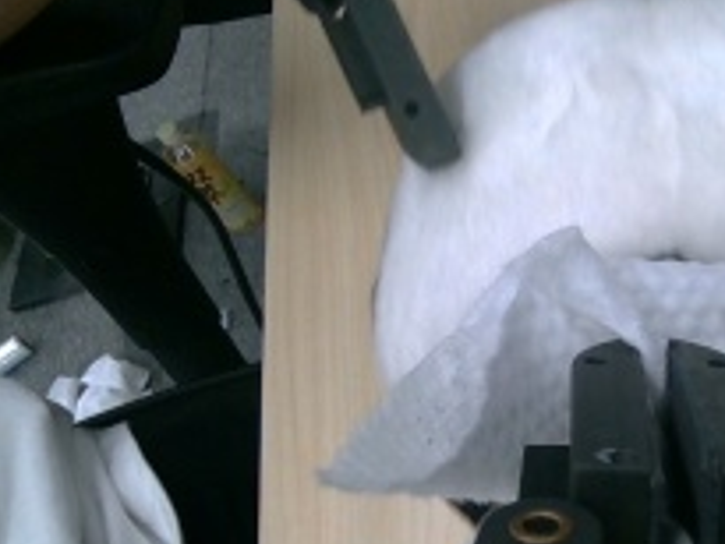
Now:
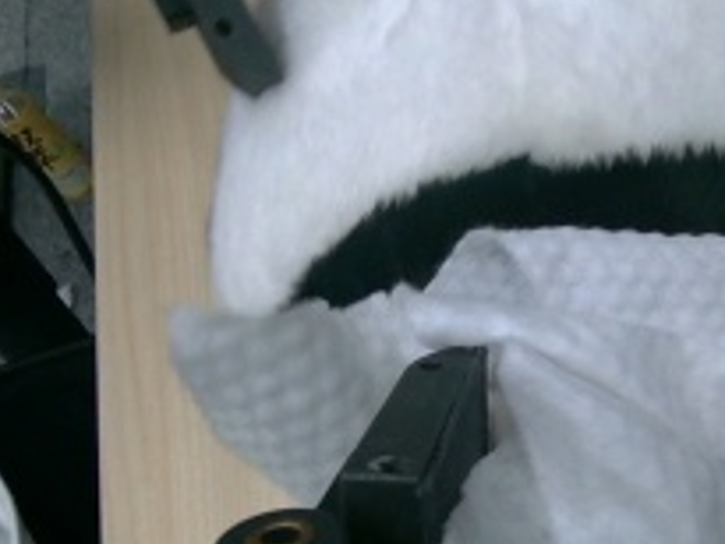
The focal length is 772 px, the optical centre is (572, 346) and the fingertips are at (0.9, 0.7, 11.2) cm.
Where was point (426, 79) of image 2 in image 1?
[583, 176]
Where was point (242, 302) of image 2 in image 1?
[399, 373]
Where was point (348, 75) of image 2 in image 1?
[509, 170]
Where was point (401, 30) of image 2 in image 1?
[562, 127]
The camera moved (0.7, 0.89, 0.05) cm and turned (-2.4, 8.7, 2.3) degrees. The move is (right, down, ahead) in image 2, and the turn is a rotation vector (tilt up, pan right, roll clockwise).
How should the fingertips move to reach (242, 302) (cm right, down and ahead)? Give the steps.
In image 1: (399, 373)
Lens distortion: small
Without the rotation = (399, 373) rotated by (2.4, -8.7, -2.3) degrees = (271, 351)
Disparity in y = 351 - 302 = 49 px
Pixels from centre = 351 - 346 = 5 px
Depth = (focal length · move down - pixels from centre · move ahead) / disparity = (772 · 0.89 - 5 · 0.05) / 49 = (687.08 - 0.25) / 49 = 686.83 / 49 = 14.0 cm
Right of the camera = (x - centre x) · depth / focal length = (242 - 572) · 14.0 / 772 = -6.0 cm
Down from the camera = (y - centre y) · depth / focal length = (302 - 346) · 14.0 / 772 = -0.8 cm
From the fingertips = (right, down, depth) - fingertips = (-6.0, -0.8, 14.0) - (0.9, 0.7, 11.2) = (-6.9, -1.5, 2.8) cm
Between the fingers? no
